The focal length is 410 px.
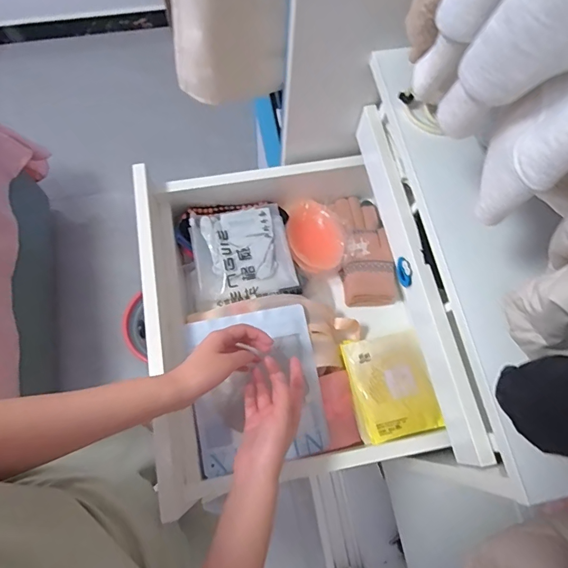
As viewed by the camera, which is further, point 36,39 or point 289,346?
point 36,39

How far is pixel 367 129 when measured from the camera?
1.962ft

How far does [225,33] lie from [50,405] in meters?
0.430

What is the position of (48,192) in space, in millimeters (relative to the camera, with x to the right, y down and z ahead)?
(-936, -363, 1651)

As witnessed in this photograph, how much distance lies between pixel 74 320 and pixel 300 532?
1.067m

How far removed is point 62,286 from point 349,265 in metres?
1.274

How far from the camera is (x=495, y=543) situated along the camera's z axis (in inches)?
20.07

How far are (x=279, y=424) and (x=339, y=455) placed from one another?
0.144 metres

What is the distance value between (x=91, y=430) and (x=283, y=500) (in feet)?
3.483

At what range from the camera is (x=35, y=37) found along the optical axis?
1.862 meters

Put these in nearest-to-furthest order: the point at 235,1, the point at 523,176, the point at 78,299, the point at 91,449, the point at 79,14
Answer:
the point at 523,176
the point at 235,1
the point at 91,449
the point at 78,299
the point at 79,14

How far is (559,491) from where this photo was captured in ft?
1.138

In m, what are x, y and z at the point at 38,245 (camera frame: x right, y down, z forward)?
(-0.804, -0.128, 1.361)

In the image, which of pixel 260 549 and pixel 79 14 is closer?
pixel 260 549

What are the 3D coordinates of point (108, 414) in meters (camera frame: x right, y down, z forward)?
(-0.170, 0.126, 0.401)

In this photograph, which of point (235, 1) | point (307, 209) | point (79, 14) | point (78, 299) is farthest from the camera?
point (79, 14)

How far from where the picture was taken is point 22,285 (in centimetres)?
135.7

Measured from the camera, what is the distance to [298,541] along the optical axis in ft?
4.083

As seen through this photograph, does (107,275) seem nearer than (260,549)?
No

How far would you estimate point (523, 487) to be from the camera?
35.4cm

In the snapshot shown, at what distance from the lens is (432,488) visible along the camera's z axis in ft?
2.695

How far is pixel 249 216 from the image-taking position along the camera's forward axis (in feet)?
2.283

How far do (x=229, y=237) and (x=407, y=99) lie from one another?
337 millimetres
